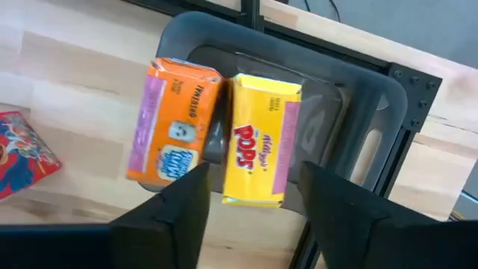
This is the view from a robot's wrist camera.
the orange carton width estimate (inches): 1.5
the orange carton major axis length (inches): 2.9
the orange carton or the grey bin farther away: grey bin
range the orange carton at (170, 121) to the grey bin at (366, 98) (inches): 8.5
